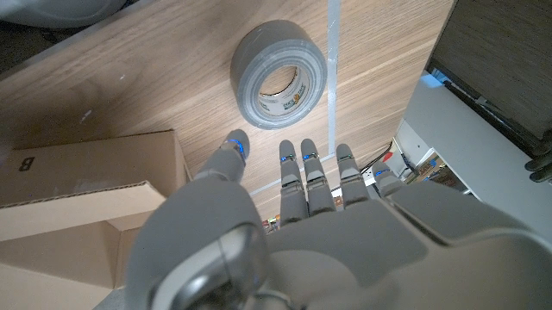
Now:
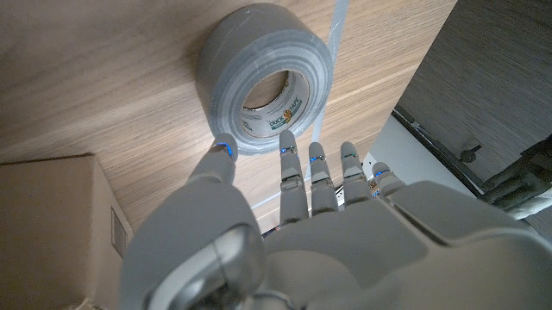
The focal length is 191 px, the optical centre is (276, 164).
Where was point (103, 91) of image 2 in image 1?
[179, 90]
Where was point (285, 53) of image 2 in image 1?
[284, 55]
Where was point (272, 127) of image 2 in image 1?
[285, 108]
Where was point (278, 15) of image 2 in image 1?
[279, 29]
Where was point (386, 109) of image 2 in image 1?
[406, 87]
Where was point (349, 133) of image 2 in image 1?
[368, 111]
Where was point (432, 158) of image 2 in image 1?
[502, 140]
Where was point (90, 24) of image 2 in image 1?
[174, 54]
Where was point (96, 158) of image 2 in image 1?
[175, 132]
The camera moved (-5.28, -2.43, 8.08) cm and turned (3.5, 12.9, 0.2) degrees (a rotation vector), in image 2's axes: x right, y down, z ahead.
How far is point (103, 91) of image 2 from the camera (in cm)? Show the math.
In image 1: (179, 90)
Lens distortion: small, but non-square pixels can throw off triangulation
Depth by eye ≈ 16.4 cm
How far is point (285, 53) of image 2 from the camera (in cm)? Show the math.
In image 1: (284, 55)
Lens distortion: small, but non-square pixels can throw off triangulation
Depth by eye ≈ 15.8 cm
